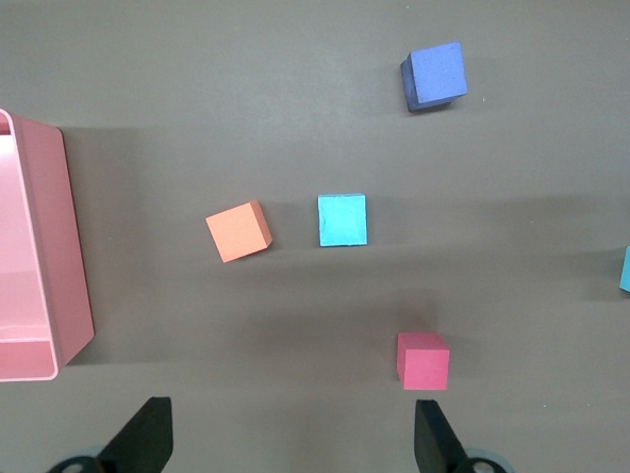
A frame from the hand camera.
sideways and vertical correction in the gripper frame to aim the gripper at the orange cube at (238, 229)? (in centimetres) left by 9.3; up by 6.0
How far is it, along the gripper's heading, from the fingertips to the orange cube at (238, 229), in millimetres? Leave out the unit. 353
